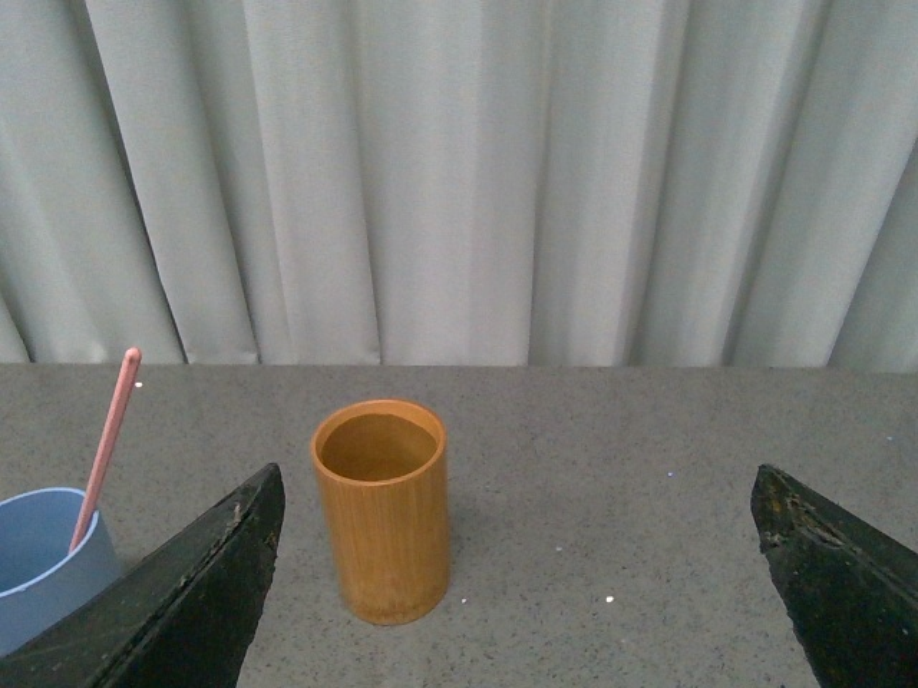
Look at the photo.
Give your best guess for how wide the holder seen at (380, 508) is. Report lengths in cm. 7.7 centimeters
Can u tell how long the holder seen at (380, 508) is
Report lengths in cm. 14.8 centimeters
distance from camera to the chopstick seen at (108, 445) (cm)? 28.3 centimeters
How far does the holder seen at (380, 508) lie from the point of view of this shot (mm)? 324 millimeters
